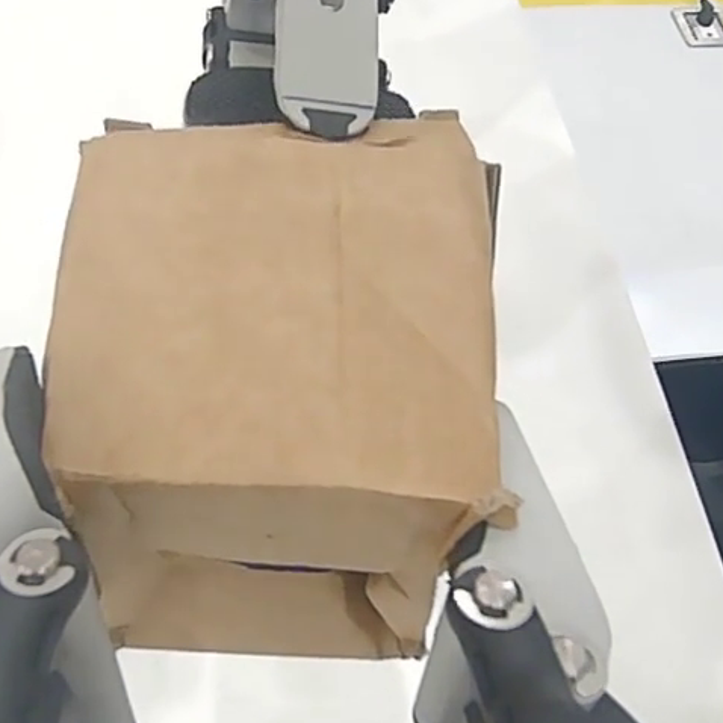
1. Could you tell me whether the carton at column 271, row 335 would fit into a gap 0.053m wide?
No.
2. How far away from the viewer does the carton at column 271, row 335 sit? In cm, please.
11.0cm.
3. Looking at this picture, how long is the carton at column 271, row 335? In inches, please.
3.9in.
